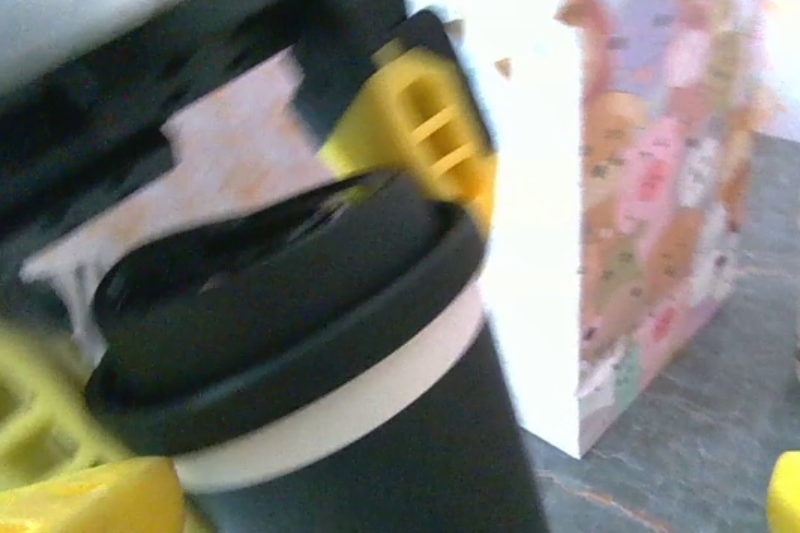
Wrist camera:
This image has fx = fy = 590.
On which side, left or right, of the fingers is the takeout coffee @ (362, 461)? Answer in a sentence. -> The takeout coffee @ (362, 461) lies to the gripper's left.
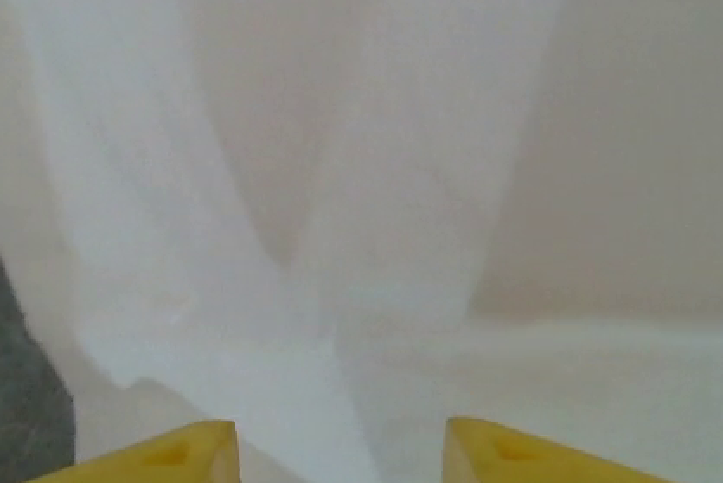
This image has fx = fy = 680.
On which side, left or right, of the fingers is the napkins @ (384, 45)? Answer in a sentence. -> The napkins @ (384, 45) lies to the gripper's right.
